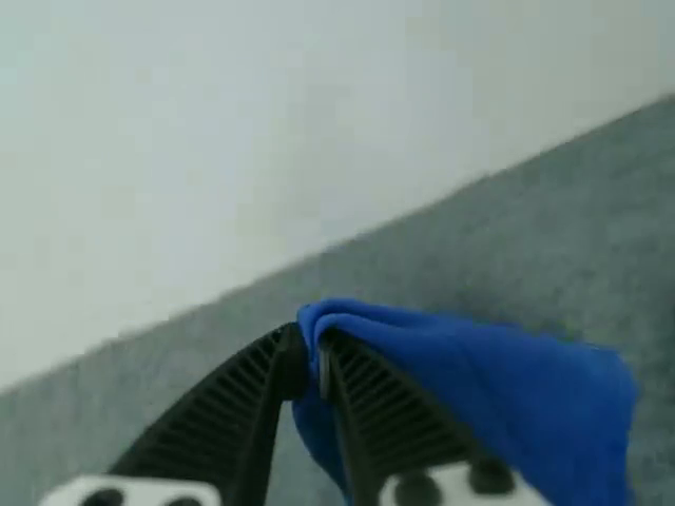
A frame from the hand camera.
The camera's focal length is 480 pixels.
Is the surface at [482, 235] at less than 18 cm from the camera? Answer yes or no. no
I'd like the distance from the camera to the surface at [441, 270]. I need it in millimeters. About 442 mm.
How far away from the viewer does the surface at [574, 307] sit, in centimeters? That's 39.5 cm.
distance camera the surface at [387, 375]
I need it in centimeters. 10.7 cm or so.
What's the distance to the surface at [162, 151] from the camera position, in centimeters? About 38.2 cm from the camera.
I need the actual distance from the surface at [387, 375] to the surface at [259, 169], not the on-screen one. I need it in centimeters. It's about 34.4 cm.
